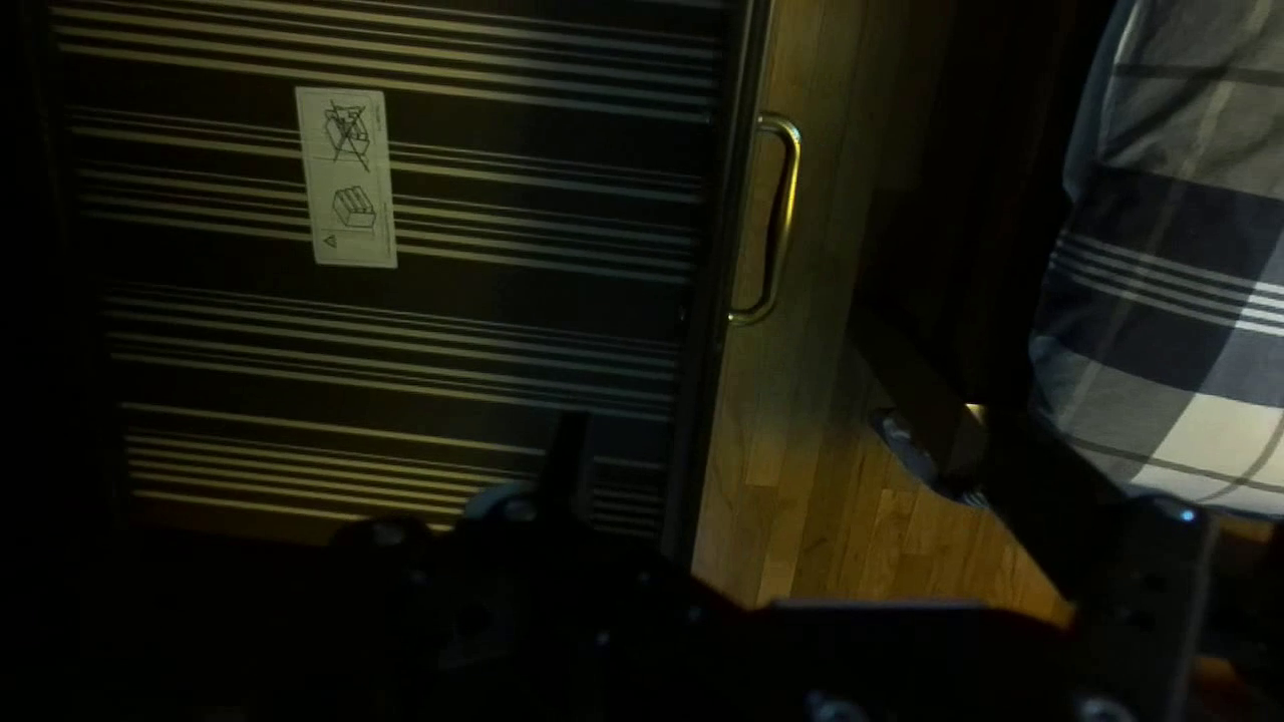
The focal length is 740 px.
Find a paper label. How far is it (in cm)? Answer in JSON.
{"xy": [345, 179], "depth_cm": 41.2}
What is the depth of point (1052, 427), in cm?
67.8
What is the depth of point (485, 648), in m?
0.116
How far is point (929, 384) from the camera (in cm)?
86.1
